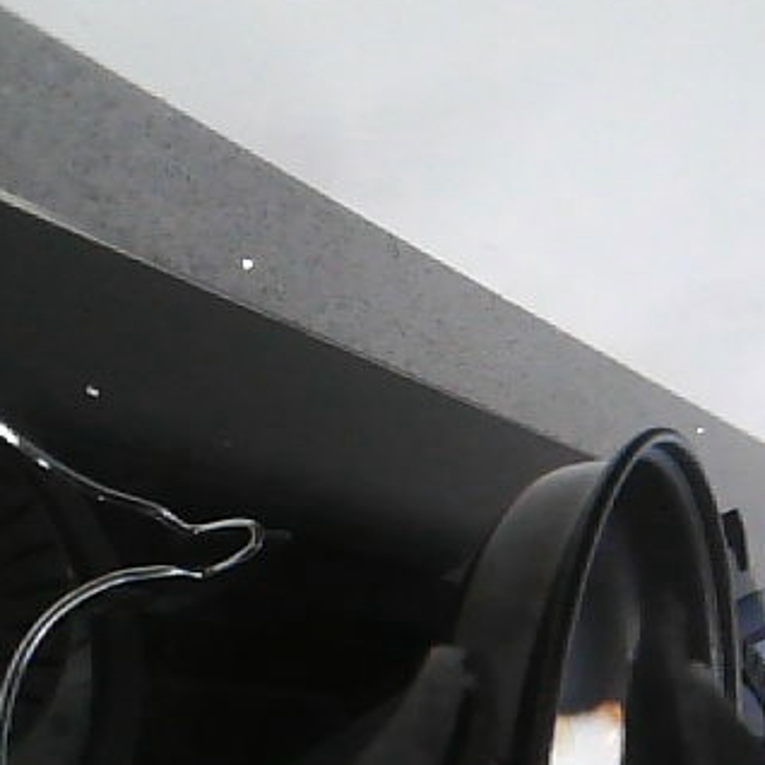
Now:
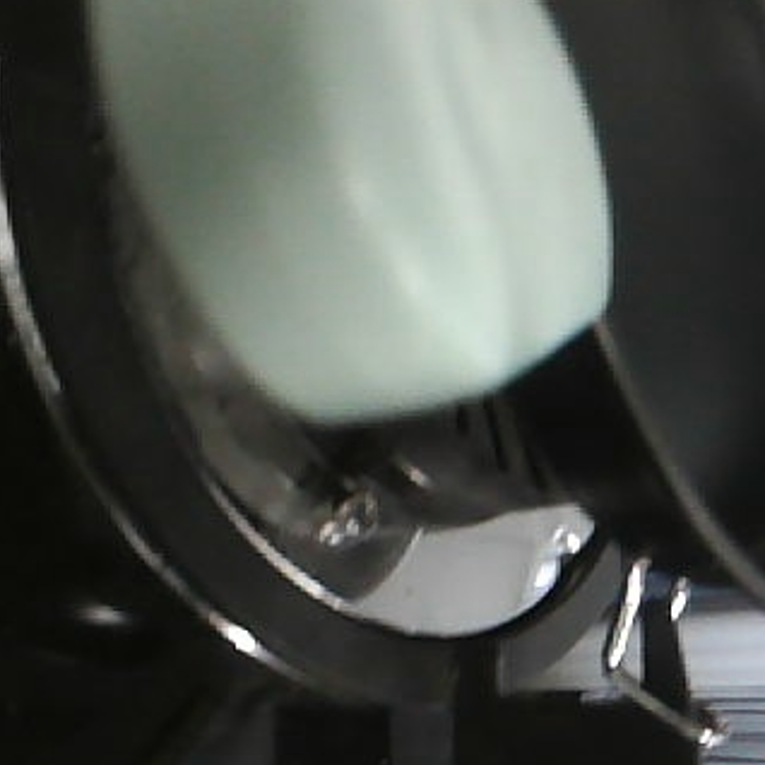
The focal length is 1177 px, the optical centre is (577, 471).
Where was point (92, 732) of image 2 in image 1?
on the gripper
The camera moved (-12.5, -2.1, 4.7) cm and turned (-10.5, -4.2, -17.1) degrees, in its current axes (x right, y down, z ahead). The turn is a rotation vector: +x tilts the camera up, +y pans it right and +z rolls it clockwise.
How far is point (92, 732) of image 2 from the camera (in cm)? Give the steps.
Match in image 1: it moves with the camera, so can't triangulate
Depth ~ 9.1 cm
